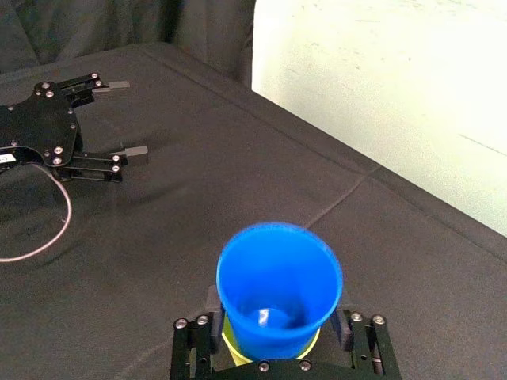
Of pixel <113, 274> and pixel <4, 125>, pixel <4, 125> is higher.
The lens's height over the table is 27 cm.
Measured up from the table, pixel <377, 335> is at 14 cm.
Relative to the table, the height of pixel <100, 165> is 10 cm.
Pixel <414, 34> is 9 cm above the table.
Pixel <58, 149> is 11 cm above the table.
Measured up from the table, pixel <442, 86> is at 2 cm.
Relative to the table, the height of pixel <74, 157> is 11 cm.
